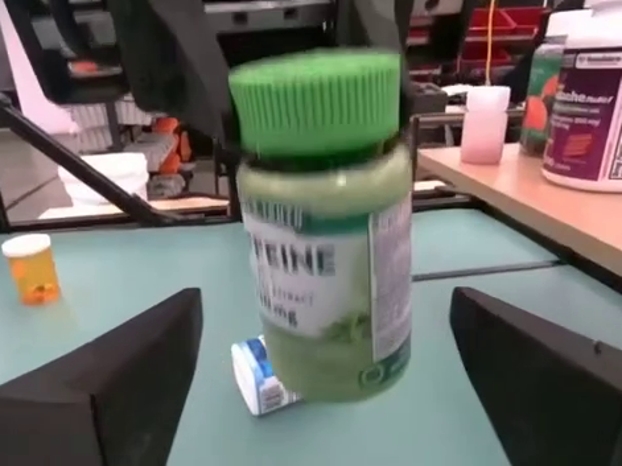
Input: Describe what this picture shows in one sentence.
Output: A green-capped supplement bottle is seen between two dark gripper fingers above a teal work surface, with other bottles and cluttered shelves around it.
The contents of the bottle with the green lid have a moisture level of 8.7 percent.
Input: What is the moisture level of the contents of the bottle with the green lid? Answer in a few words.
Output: 8.7 percent
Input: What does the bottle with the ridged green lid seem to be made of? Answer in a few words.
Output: Translucent green plastic
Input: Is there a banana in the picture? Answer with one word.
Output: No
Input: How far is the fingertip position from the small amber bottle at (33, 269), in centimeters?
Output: 43.5
